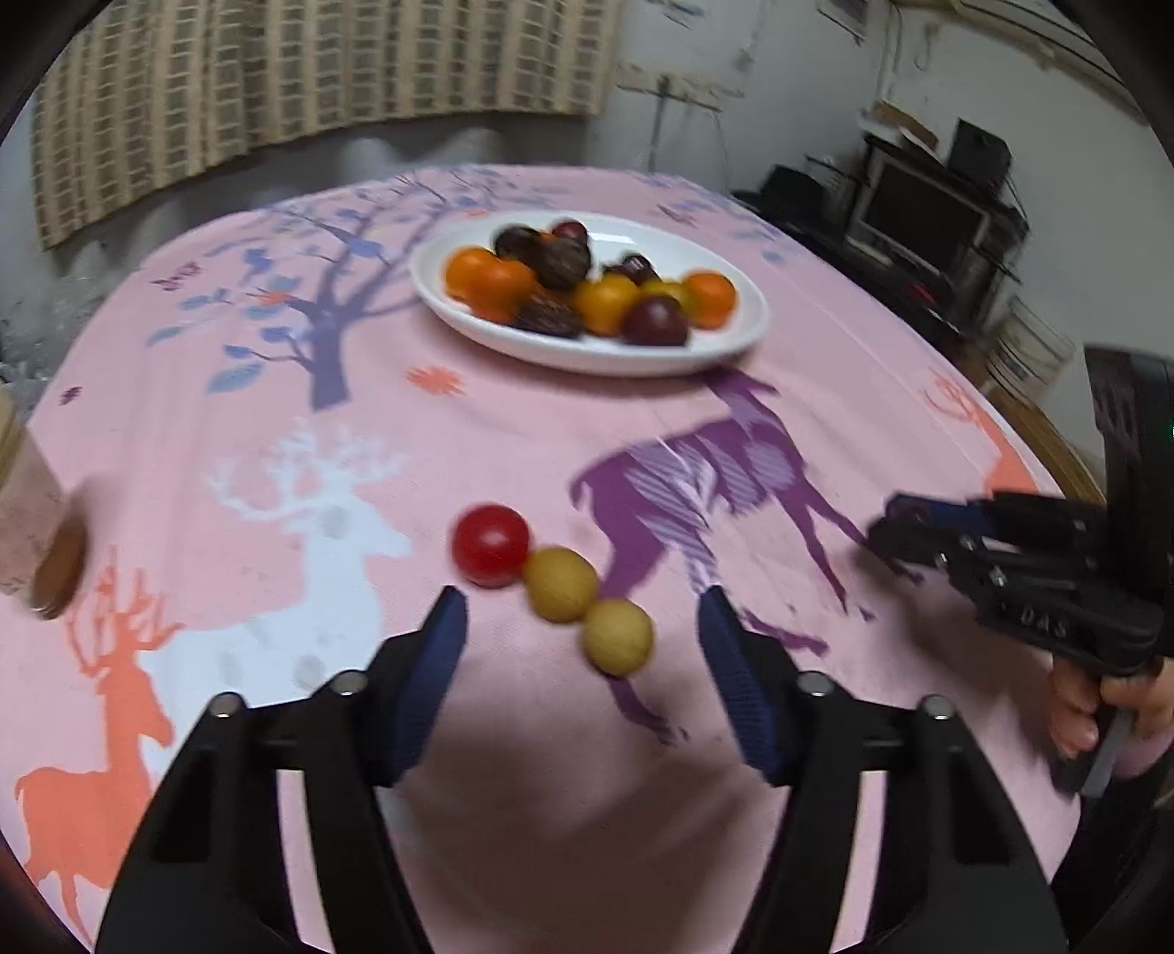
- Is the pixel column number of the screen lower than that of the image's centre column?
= no
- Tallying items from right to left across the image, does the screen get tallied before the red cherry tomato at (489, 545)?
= yes
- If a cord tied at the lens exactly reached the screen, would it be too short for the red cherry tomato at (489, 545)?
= no
